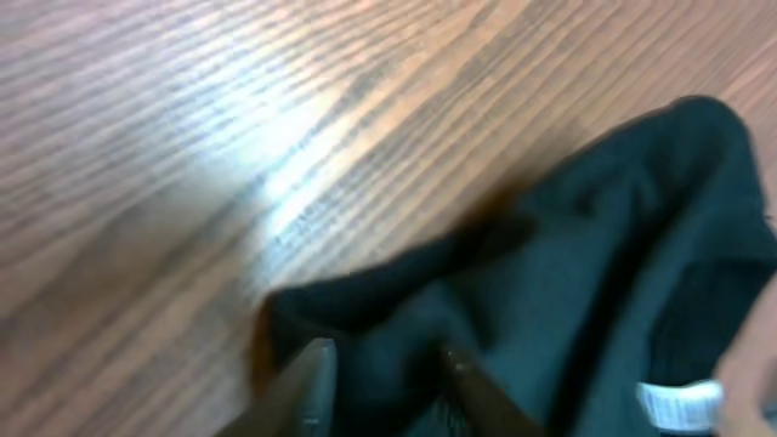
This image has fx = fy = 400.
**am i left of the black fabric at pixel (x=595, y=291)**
yep

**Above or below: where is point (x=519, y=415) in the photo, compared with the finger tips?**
below

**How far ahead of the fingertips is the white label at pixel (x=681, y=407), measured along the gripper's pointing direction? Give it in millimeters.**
69 mm

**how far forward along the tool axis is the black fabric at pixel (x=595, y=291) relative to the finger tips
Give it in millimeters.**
61 mm

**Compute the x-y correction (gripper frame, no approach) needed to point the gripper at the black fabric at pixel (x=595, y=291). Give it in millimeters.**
right by 85 mm, down by 25 mm

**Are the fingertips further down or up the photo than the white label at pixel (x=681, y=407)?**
up

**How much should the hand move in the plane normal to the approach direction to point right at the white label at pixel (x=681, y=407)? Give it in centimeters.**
right by 15.3 cm, down by 10.5 cm

